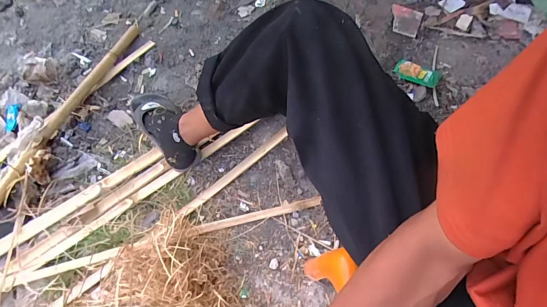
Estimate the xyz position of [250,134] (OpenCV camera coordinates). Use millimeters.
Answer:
(-58, -50, 849)

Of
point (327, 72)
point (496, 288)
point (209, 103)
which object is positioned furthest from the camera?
point (209, 103)

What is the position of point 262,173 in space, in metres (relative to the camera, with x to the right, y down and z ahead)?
(-0.028, 0.048, 0.795)

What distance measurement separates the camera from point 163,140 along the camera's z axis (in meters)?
0.744

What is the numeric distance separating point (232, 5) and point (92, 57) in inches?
19.32

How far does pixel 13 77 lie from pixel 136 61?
369 millimetres

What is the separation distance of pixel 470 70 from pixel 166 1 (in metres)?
1.027

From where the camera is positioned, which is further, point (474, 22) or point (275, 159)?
point (474, 22)

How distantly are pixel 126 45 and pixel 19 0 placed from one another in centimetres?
55.3

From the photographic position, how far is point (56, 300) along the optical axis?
65.8cm

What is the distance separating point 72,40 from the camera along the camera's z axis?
1.082 meters

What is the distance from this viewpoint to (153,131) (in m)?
0.776

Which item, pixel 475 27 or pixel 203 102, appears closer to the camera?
pixel 203 102

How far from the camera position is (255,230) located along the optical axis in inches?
28.72

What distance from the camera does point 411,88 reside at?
0.915 metres

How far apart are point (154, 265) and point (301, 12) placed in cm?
49.9

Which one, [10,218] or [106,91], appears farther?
[106,91]

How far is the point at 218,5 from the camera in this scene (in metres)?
1.167

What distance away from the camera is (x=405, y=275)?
0.310 meters

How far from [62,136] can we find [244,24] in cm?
63.8

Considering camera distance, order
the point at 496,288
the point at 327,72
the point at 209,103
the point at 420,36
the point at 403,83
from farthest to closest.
the point at 420,36 → the point at 403,83 → the point at 209,103 → the point at 327,72 → the point at 496,288

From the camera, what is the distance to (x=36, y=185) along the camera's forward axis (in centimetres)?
78.9

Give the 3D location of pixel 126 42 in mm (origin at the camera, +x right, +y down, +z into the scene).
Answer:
(-463, -351, 1046)
